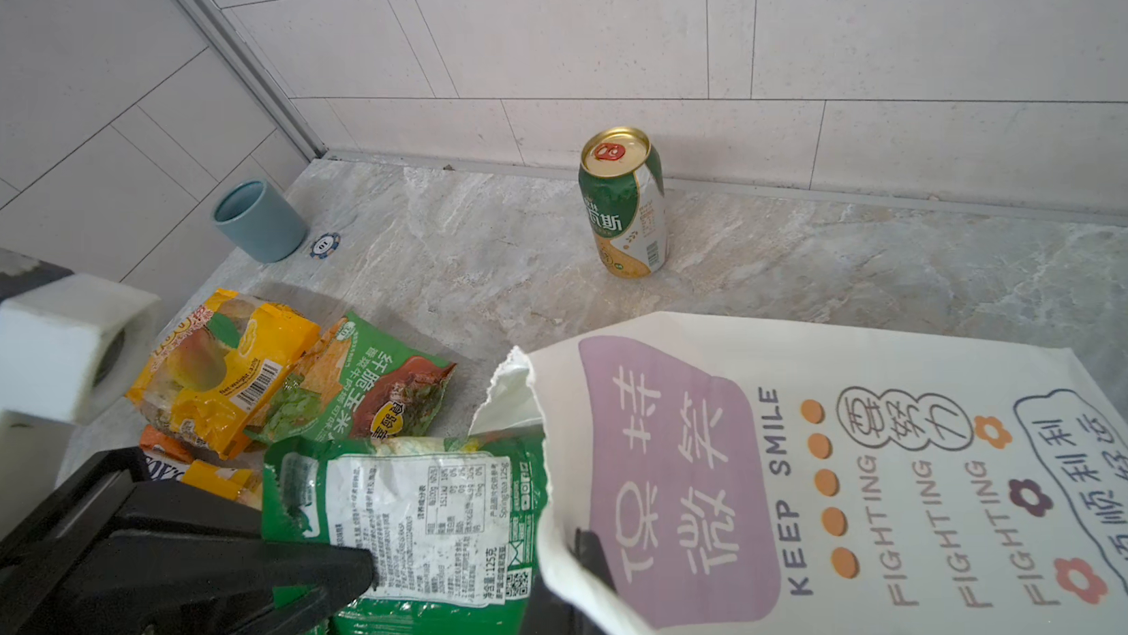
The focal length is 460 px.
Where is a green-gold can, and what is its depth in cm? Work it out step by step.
Location: (619, 176)
Endpoints: (613, 128), (634, 277)
Span in the image = sqrt((634 - 613)^2 + (277 - 128)^2) = 150 px
Real span: about 11.9 cm
Distance = focal length * real span / span in the image = 460 * 11.9 / 150 = 36.5 cm
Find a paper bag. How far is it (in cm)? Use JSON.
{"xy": [861, 503], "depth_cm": 15.6}
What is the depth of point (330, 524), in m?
0.16
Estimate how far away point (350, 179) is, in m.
0.65
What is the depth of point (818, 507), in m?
0.15
